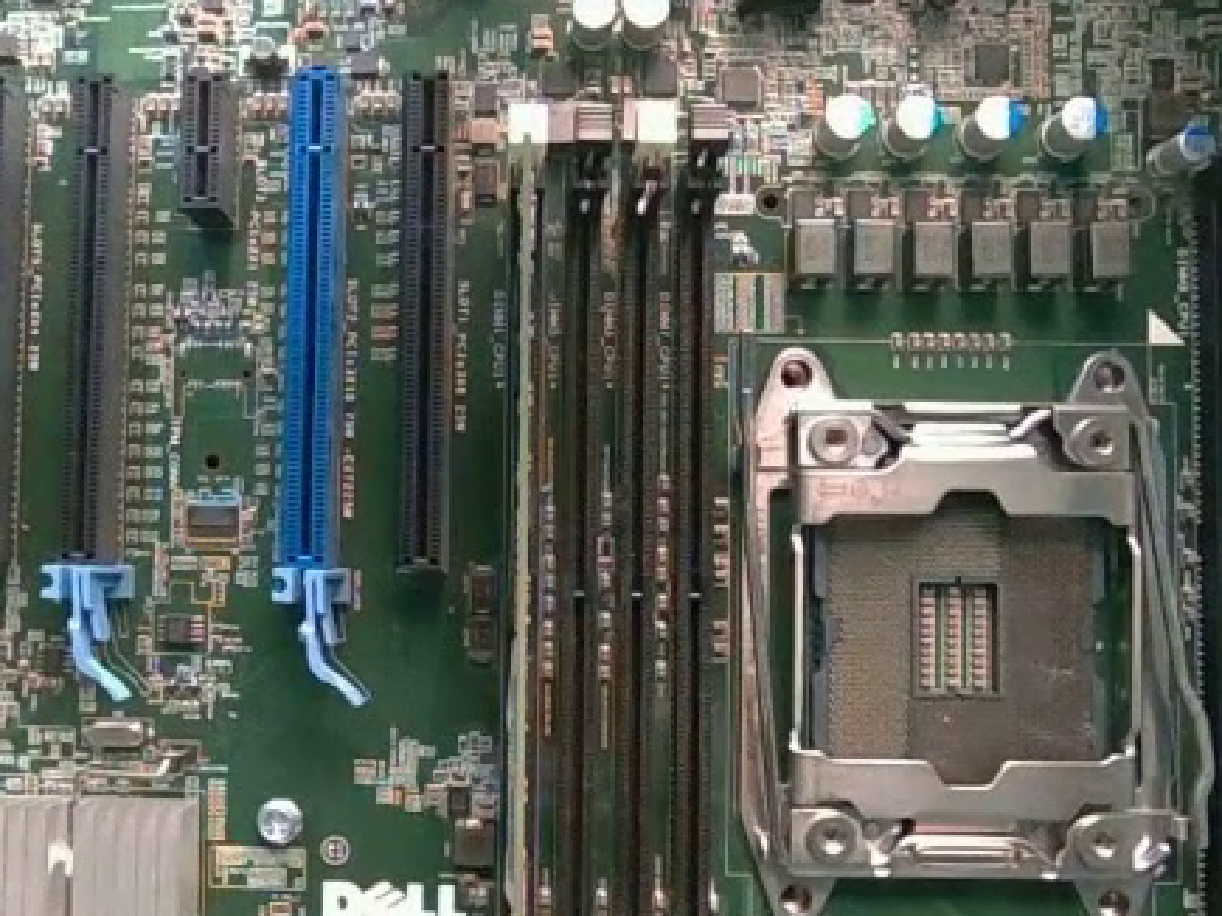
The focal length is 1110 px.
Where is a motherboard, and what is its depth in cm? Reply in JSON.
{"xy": [518, 397], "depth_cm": 20.3}
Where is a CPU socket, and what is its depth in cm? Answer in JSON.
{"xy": [967, 667], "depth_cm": 19.9}
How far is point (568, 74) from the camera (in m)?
0.208
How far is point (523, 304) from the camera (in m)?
0.202
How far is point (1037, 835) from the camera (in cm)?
19.3
